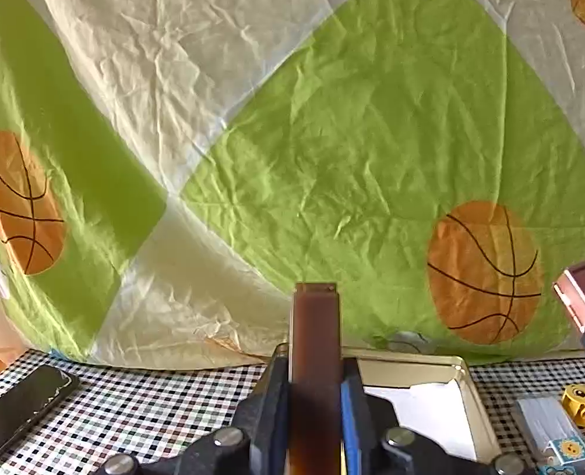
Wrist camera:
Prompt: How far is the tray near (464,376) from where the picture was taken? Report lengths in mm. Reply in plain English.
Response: In camera coordinates, the tray near (464,376) has a depth of 290 mm.

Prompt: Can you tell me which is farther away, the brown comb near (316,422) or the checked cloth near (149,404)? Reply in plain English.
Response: Comparing the checked cloth near (149,404) and the brown comb near (316,422), the more distant object is the checked cloth.

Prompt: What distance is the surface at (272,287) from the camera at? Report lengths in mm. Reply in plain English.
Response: The camera is separated from the surface at (272,287) by 350 mm.

